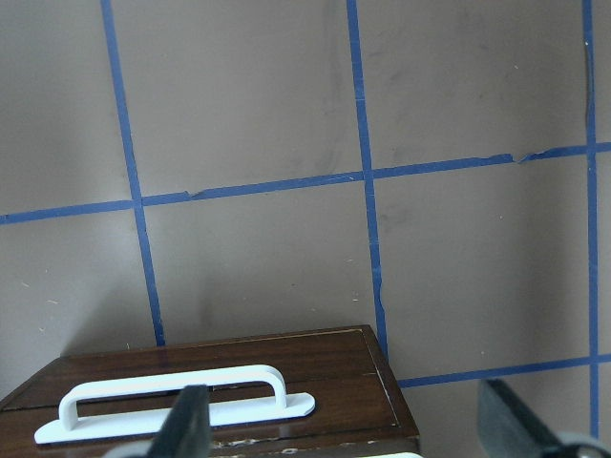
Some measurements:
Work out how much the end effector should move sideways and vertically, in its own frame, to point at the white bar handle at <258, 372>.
The sideways and vertical offset from the gripper's axis to the white bar handle at <258, 372> is 0.049 m to the left and 0.061 m down.
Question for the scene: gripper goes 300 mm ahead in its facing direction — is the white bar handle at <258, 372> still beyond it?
no
